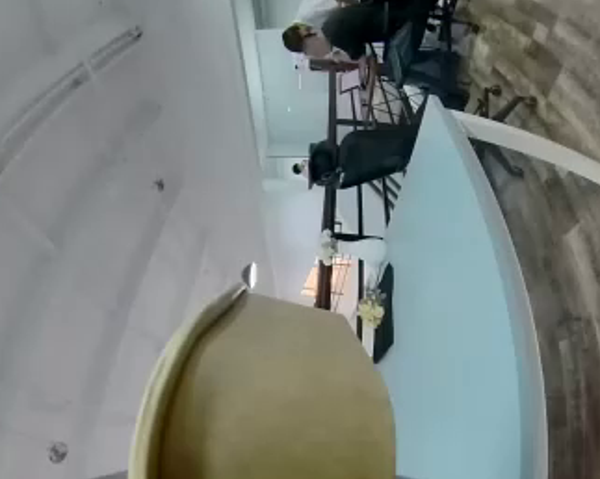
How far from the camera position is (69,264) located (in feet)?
8.689

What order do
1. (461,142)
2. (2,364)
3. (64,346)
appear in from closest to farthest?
(461,142)
(2,364)
(64,346)

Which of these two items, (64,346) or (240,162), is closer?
(64,346)

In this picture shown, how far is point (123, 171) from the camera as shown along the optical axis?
3.715m

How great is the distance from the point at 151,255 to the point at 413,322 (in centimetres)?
463.5

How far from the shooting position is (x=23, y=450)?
4.636 feet

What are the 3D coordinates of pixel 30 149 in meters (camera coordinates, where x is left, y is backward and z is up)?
(2.554, -2.113, 1.101)

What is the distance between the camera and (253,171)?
532.0 cm

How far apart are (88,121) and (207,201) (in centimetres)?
294.7

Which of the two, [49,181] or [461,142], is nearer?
[461,142]

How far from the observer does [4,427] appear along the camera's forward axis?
131.1cm

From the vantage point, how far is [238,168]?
5.260 m

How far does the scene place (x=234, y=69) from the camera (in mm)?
4085

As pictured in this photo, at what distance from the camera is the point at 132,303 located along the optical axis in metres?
3.858

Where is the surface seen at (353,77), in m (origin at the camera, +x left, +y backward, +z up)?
(-0.546, -2.778, 1.614)

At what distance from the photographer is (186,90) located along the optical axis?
4252mm

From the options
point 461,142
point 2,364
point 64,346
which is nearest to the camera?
point 461,142

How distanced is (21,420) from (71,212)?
2388 millimetres

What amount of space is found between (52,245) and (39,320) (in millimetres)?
831

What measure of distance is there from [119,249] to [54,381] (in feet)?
6.718

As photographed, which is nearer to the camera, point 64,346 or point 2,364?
point 2,364

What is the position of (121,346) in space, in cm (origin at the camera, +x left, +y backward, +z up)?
(269.6, -348.0, -149.3)

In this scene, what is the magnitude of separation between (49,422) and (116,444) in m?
1.558
